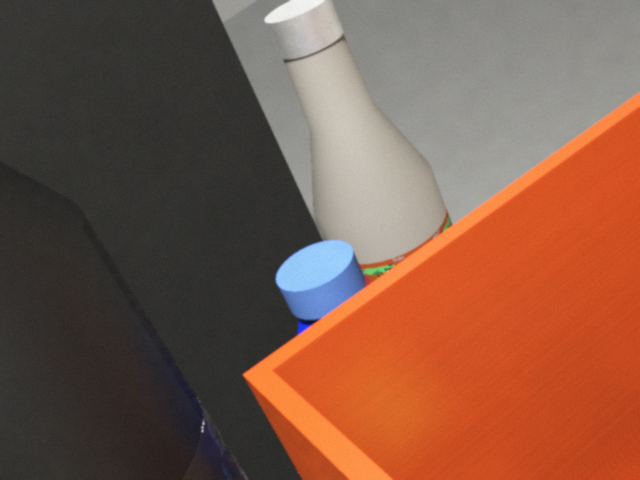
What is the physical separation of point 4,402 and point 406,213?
0.694 feet

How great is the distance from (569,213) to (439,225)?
0.10 metres

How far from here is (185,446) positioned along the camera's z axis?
251mm

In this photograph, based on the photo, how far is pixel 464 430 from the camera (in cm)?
29.7

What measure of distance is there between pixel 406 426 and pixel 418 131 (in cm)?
258.5

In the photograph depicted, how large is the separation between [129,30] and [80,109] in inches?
2.59

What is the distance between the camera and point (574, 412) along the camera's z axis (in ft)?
1.06

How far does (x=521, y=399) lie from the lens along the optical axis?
1.009 ft

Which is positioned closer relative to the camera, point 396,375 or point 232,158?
point 396,375

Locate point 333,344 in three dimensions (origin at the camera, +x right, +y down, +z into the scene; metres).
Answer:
(0.004, 0.033, 0.258)

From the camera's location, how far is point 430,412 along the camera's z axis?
11.28 inches

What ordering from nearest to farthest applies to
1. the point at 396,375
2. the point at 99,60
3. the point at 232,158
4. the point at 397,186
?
1. the point at 396,375
2. the point at 397,186
3. the point at 99,60
4. the point at 232,158

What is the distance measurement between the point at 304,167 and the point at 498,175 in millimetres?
805

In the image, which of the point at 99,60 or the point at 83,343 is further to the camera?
the point at 99,60

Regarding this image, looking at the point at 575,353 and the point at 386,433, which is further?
the point at 575,353

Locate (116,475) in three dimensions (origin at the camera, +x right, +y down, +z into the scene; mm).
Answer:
(-56, 65, 229)

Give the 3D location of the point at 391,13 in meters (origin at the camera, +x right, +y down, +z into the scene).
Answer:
(0.351, -1.113, 4.080)

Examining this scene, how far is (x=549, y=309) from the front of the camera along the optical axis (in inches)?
11.89

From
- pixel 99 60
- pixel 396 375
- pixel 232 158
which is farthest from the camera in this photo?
pixel 232 158

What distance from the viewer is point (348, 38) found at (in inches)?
157.84

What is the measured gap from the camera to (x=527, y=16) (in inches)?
130.87

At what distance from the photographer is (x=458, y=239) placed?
10.71 inches

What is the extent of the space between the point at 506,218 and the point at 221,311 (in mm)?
399
